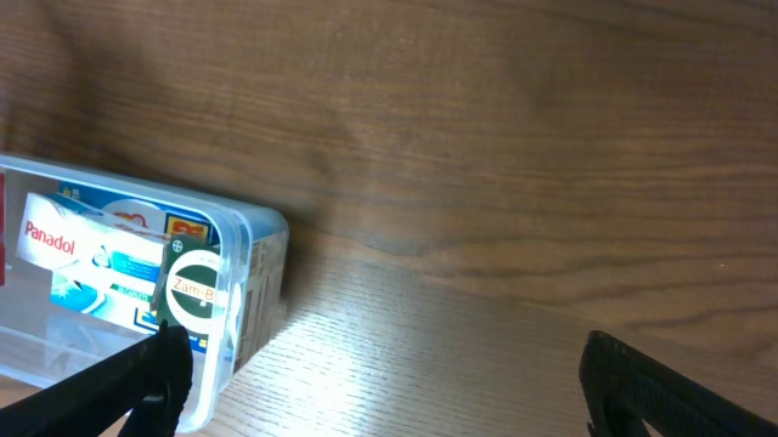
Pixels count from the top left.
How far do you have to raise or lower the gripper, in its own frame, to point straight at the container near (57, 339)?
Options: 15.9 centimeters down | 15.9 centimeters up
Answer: 15.9 centimeters down
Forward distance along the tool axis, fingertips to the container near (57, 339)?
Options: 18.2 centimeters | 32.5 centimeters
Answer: 18.2 centimeters
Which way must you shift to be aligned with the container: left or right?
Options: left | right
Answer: left
